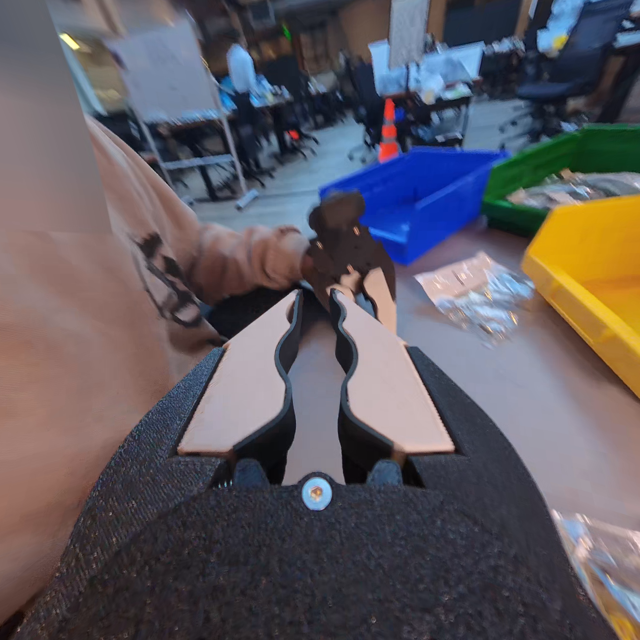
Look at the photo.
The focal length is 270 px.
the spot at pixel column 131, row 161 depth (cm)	34.1
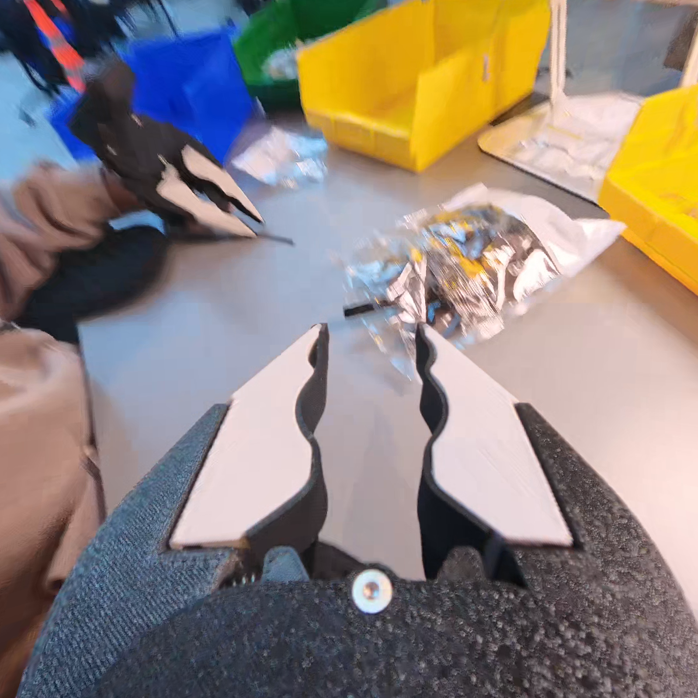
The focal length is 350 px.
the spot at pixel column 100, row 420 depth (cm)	32.5
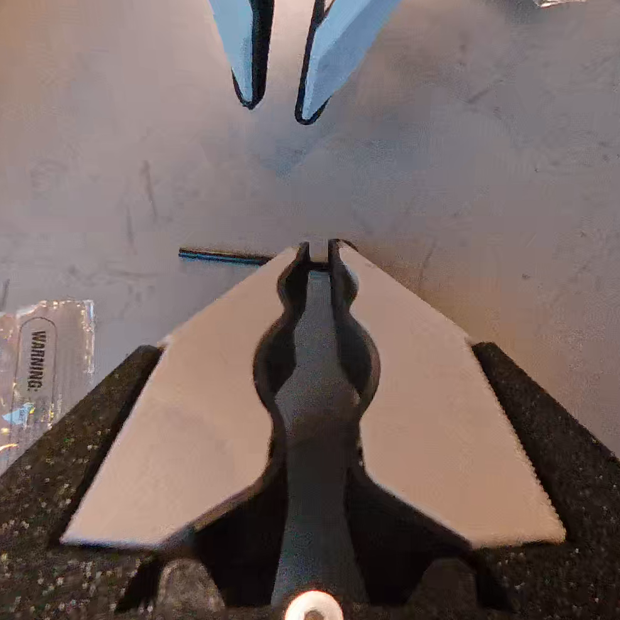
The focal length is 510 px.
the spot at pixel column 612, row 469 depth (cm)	7.2
